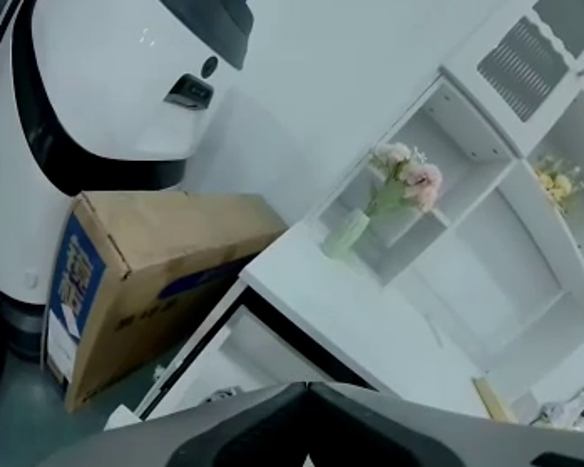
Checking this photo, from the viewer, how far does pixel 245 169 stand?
0.960m

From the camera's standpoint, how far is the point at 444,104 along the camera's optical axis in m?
0.615

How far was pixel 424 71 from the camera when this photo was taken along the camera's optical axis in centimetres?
75.1

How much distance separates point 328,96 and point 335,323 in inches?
31.12

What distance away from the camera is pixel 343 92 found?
83.0cm

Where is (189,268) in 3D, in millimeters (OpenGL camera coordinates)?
(-186, -62, -441)

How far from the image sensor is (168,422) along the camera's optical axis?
64 mm

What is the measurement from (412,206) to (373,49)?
0.647 m

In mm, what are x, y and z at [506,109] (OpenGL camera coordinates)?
(527, 328, -489)

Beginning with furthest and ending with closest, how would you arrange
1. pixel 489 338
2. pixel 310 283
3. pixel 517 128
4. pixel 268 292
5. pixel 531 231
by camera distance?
pixel 489 338 > pixel 531 231 > pixel 517 128 > pixel 310 283 > pixel 268 292

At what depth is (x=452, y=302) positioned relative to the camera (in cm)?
86.1

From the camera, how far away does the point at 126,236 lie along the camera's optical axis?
33.0cm

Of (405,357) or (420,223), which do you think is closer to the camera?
(405,357)

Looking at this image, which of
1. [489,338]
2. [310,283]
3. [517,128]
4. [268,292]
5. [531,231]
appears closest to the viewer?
[268,292]

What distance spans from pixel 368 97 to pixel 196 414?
962 millimetres

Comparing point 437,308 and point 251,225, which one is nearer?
point 251,225

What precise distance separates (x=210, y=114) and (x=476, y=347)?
134.1cm

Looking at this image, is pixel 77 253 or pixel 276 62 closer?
pixel 77 253

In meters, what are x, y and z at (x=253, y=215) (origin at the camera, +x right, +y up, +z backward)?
(-0.112, 0.054, -0.733)

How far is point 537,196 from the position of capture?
0.543 m

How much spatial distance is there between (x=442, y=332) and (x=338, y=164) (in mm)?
768

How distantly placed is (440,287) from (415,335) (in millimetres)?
357

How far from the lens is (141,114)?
1.544 feet
